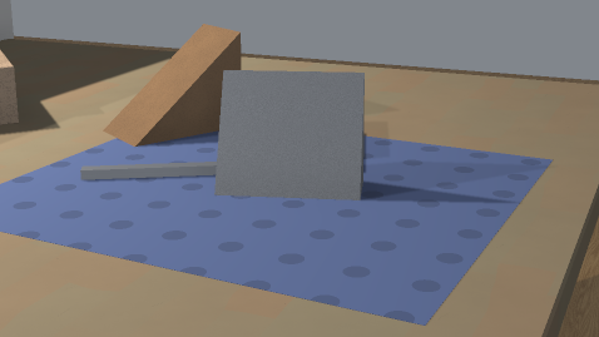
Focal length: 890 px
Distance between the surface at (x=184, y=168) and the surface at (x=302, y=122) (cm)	12
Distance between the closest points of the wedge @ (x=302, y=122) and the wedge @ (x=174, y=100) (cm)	13
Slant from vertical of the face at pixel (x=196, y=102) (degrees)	0
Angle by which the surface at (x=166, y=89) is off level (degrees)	39
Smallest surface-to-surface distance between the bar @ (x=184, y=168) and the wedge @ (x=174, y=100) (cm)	8
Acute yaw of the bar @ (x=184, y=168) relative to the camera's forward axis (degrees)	85
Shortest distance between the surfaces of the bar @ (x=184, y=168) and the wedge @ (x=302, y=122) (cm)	1
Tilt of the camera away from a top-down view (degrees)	72
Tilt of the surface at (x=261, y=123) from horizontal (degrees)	63
